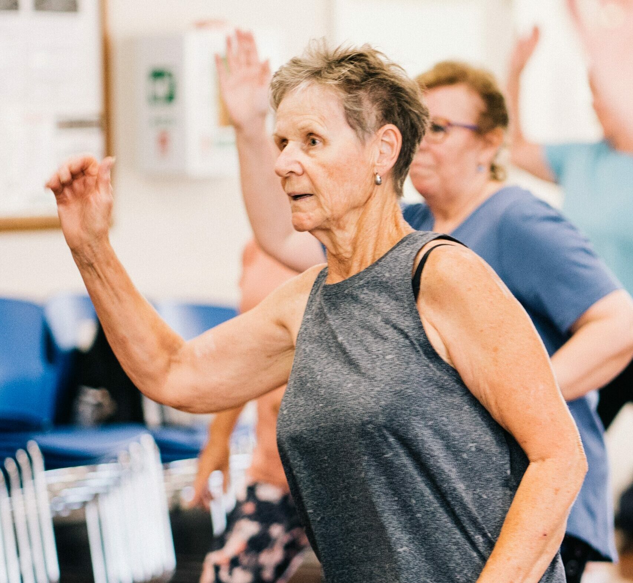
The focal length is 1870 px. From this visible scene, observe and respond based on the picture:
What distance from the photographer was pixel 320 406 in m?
2.67

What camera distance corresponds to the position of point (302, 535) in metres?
4.62

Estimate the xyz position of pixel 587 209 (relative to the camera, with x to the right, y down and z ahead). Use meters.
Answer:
(0.96, -0.29, 6.64)

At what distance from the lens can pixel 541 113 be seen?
37.4 feet

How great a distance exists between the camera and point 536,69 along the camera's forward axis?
37.2 ft

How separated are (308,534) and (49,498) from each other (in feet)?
18.7

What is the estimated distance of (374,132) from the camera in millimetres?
2764

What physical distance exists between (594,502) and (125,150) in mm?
6601

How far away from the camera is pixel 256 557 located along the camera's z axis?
177 inches

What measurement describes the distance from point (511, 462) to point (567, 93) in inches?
348

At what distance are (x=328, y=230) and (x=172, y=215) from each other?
24.0 feet

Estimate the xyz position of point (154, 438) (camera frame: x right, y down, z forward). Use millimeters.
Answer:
(-699, 635, 8102)

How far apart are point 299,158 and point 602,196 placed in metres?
4.03

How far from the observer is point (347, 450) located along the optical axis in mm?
2629

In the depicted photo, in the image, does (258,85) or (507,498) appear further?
(258,85)

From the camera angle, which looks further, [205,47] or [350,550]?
[205,47]

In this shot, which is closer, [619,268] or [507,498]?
[507,498]

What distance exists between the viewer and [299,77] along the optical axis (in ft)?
9.18

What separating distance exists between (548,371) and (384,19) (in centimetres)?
887

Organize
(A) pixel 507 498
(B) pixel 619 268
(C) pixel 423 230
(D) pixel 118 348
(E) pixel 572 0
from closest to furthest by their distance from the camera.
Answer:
(A) pixel 507 498
(D) pixel 118 348
(C) pixel 423 230
(B) pixel 619 268
(E) pixel 572 0

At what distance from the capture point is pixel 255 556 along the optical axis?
4.48 meters

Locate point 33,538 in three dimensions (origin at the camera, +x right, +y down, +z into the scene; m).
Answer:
(-1.27, 1.11, 8.39)

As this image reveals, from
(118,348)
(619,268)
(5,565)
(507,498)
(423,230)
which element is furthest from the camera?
(5,565)
